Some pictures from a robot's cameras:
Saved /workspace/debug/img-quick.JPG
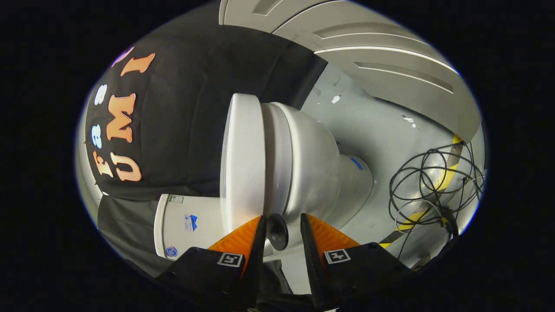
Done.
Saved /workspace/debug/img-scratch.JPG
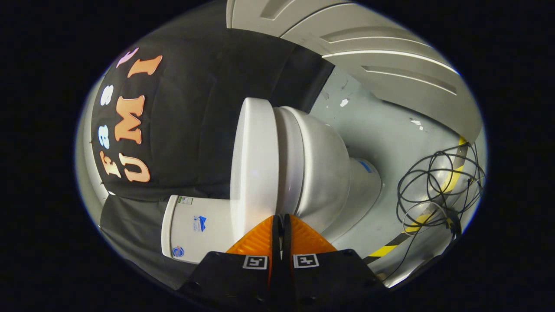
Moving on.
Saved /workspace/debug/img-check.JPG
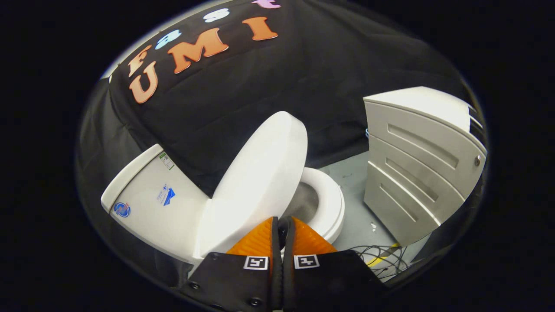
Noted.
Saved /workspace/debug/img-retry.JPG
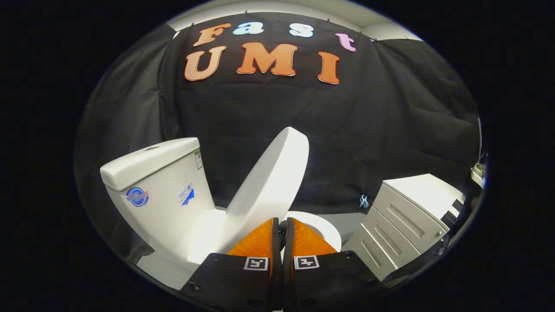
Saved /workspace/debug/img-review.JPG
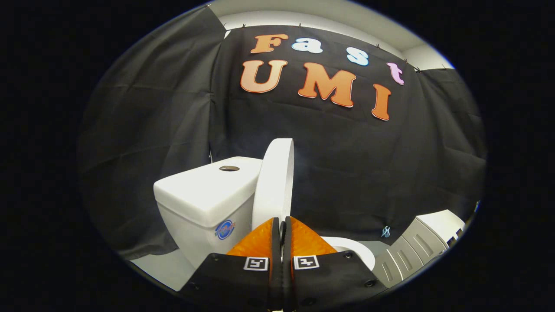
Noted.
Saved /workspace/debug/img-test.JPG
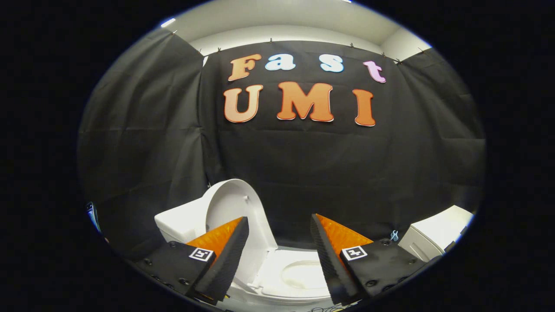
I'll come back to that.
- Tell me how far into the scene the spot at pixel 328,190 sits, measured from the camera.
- 0.989 m
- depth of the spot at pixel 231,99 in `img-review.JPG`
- 0.989 m
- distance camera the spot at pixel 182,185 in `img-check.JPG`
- 0.436 m
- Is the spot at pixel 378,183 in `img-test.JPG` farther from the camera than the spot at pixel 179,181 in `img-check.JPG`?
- Yes
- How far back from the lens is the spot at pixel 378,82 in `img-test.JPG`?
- 0.820 m
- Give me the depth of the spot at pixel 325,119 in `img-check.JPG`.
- 0.970 m
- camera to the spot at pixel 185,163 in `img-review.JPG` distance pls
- 0.826 m
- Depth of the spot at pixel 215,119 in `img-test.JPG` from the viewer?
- 1.139 m
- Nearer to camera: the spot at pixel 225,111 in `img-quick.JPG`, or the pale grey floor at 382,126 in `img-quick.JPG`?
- The pale grey floor at 382,126 in `img-quick.JPG`
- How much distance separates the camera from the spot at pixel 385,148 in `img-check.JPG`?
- 0.336 m
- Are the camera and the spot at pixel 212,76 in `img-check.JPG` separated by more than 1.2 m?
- No
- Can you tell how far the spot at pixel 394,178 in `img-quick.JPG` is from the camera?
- 0.289 m
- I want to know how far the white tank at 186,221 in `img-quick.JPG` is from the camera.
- 0.407 m
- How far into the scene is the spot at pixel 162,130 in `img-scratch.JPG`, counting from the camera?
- 0.711 m
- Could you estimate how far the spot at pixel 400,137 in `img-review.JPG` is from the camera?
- 0.849 m
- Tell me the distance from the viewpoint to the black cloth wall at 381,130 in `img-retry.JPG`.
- 0.982 m
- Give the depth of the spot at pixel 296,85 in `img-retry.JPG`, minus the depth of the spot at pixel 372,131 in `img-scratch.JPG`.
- 0.433 m
